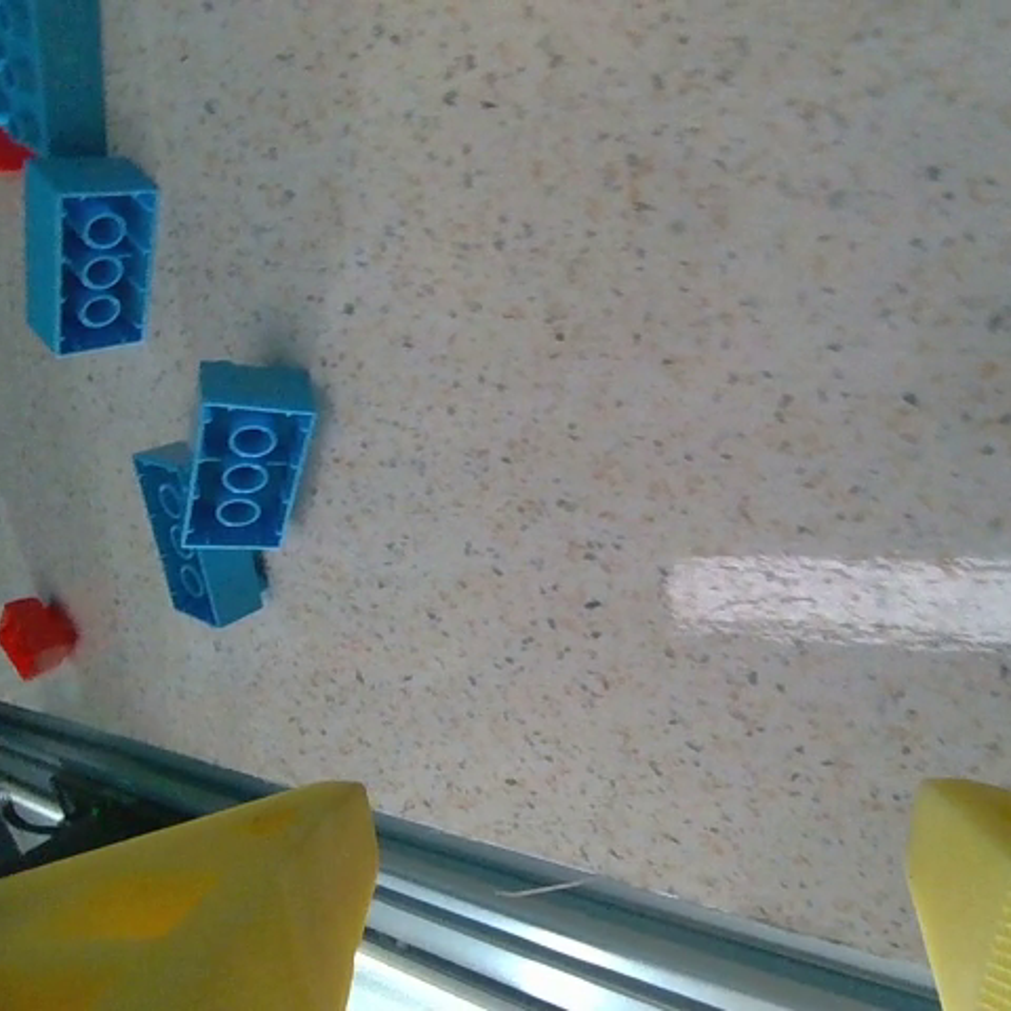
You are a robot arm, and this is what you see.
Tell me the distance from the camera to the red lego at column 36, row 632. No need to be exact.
about 0.44 m
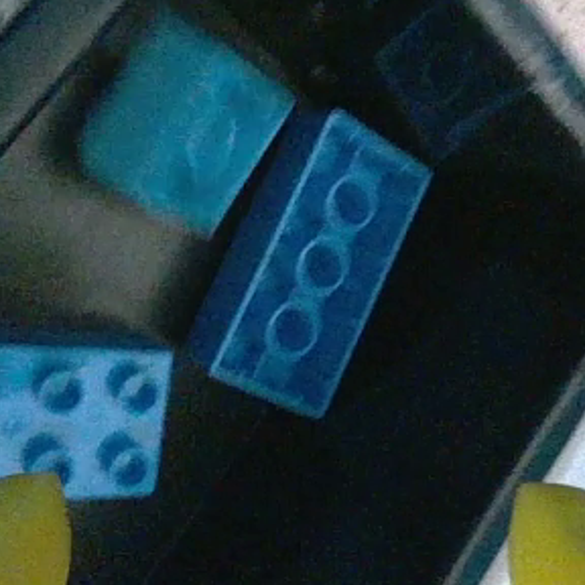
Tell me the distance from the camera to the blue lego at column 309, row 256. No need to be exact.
about 0.18 m
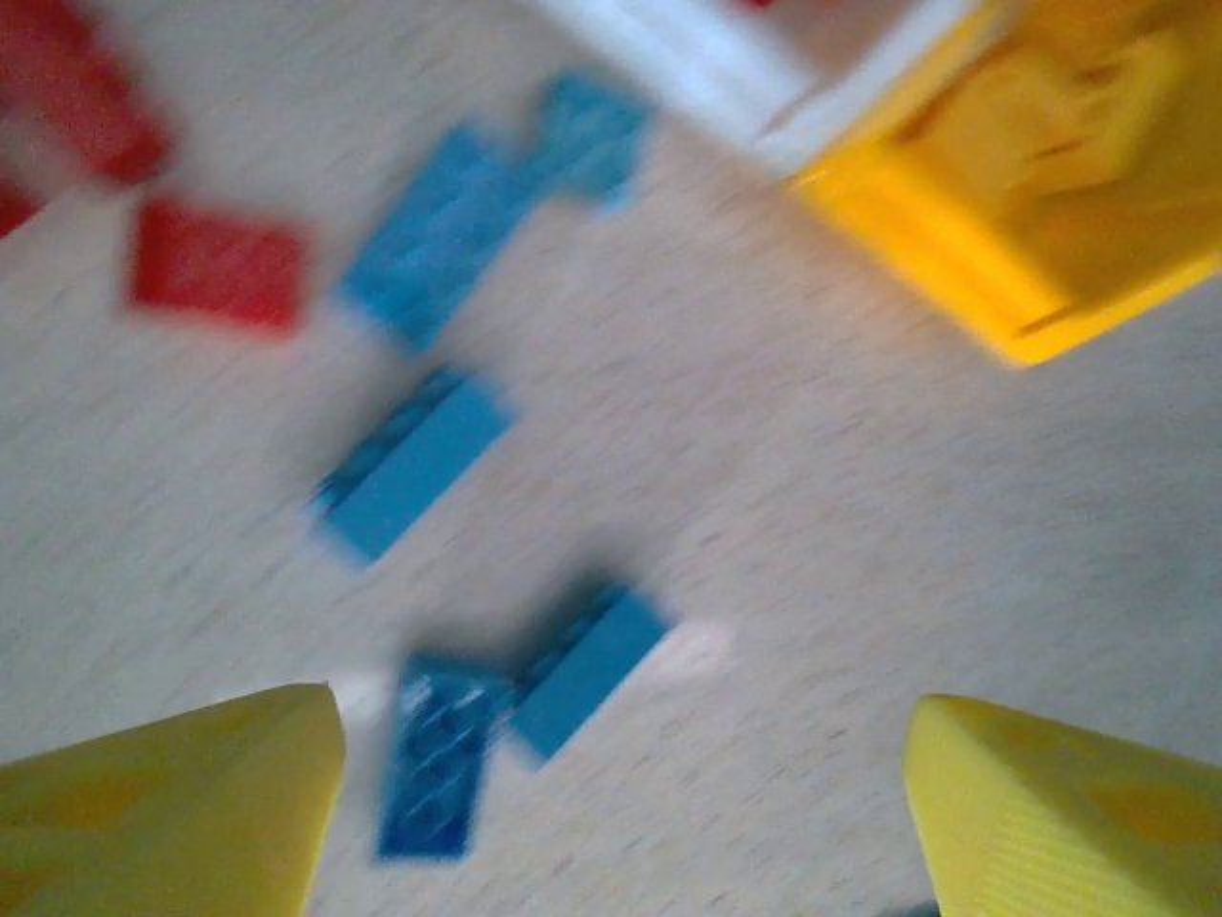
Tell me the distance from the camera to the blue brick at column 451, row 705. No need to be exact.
about 0.24 m
